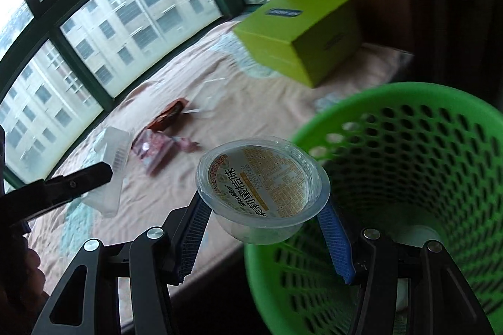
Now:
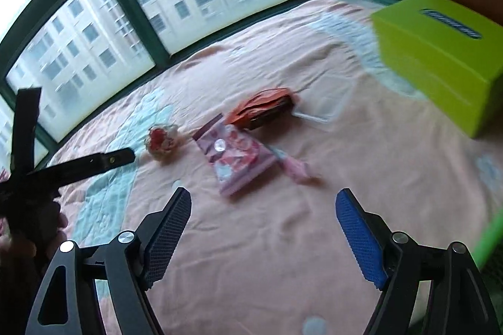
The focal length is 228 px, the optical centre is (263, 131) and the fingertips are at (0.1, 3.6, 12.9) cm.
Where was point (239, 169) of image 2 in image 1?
[154, 155]
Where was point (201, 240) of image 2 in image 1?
[137, 206]
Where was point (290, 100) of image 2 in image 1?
[182, 103]
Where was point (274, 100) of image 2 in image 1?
[172, 106]
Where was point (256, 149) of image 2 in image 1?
[163, 139]
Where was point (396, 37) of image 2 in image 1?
[249, 39]
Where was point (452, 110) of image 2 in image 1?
[293, 74]
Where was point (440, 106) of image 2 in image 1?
[288, 75]
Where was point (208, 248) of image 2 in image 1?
[141, 209]
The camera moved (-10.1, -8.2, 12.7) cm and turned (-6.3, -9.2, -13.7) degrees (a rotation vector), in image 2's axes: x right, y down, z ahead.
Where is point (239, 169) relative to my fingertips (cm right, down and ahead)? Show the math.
Same point in image 1: (154, 155)
Lens distortion: small
With the camera's turn undone = (154, 155) rotated by (6.3, 9.2, 13.7) degrees = (196, 109)
Disparity in y = 109 - 169 = -60 px
Pixels from centre = 109 - 131 = -22 px
Depth = (focal length * move down - pixels from centre * move ahead) / disparity = (228 * (-8.2) - (-22) * 12.7) / (-60) = (-1869.6 - (-279.4)) / (-60) = -1590.2 / (-60) = 26.5 cm
Right of the camera = (x - centre x) * depth / focal length = (239 - 263) * 26.5 / 228 = -2.8 cm
Down from the camera = (y - centre y) * depth / focal length = (169 - 131) * 26.5 / 228 = 4.4 cm
From the fingertips = (right, down, depth) - fingertips = (-2.8, 4.4, 26.5) - (0.1, 3.6, 12.9) = (-2.9, 0.8, 13.6) cm
Would closing now pinch that exact spot? no
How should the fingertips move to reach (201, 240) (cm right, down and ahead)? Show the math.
Same point in image 1: (137, 206)
Lens distortion: significant, but it mostly cancels in the depth
With the camera's turn undone = (137, 206) rotated by (6.3, 9.2, 13.7) degrees = (173, 150)
Disparity in y = 150 - 240 = -90 px
Pixels from centre = 150 - 131 = 19 px
Depth = (focal length * move down - pixels from centre * move ahead) / disparity = (228 * (-8.2) - 19 * 12.7) / (-90) = (-1869.6 - 241.3) / (-90) = -2110.9 / (-90) = 23.5 cm
Right of the camera ≈ -7.2 cm
Down from the camera ≈ 12.7 cm
From the fingertips = (right, down, depth) - fingertips = (-7.2, 12.7, 23.5) - (0.1, 3.6, 12.9) = (-7.3, 9.1, 10.6) cm
Would closing now pinch that exact spot? no
